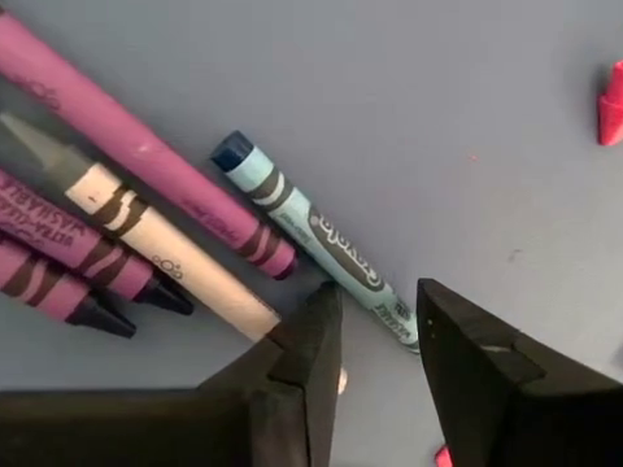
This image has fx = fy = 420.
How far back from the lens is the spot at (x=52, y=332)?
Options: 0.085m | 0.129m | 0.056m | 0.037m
0.085m
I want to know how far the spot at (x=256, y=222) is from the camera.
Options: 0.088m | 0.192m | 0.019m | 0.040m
0.088m
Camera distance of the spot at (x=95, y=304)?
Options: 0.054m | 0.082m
0.082m
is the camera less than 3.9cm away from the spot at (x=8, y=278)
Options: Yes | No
No
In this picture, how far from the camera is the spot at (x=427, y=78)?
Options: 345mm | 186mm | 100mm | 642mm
100mm
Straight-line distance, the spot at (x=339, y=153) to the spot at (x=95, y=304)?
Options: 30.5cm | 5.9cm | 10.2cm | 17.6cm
5.9cm
